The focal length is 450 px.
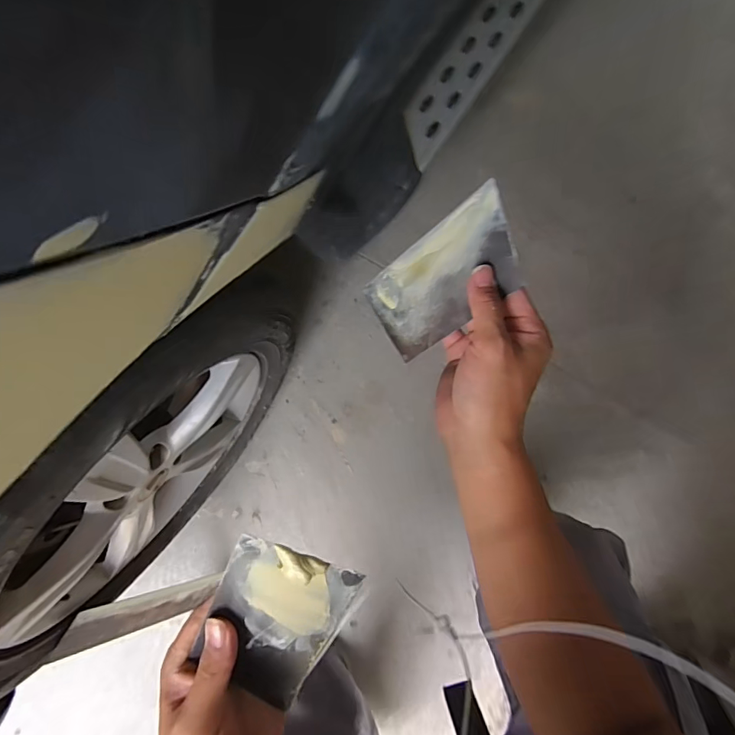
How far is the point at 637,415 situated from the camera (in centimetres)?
90.9

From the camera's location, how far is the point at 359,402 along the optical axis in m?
0.95

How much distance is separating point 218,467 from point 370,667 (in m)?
0.54

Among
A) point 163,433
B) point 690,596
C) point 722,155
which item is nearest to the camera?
point 163,433

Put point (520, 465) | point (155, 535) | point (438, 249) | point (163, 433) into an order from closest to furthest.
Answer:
1. point (520, 465)
2. point (438, 249)
3. point (163, 433)
4. point (155, 535)

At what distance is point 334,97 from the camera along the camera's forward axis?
310mm

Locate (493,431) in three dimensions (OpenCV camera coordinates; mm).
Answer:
(84, 43, 303)

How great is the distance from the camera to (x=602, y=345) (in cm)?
90.2

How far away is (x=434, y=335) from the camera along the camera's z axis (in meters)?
0.37

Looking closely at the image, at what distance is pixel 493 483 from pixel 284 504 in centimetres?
73.8

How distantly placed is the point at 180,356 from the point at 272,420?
1.798 ft

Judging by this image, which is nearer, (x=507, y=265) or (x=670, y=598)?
(x=507, y=265)

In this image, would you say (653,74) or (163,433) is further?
(653,74)

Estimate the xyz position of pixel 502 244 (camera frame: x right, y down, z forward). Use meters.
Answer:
(0.095, -0.087, 0.320)

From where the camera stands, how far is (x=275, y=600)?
0.881 ft

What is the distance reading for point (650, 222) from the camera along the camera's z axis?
0.88 metres

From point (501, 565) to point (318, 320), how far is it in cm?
70.5

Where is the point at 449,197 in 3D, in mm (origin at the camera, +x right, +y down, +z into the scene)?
(167, -347, 926)

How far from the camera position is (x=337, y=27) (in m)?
0.28

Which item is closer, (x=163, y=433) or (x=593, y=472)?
(x=163, y=433)

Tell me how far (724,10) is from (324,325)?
113.1cm

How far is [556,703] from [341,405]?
692mm

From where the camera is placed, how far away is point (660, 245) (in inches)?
34.45
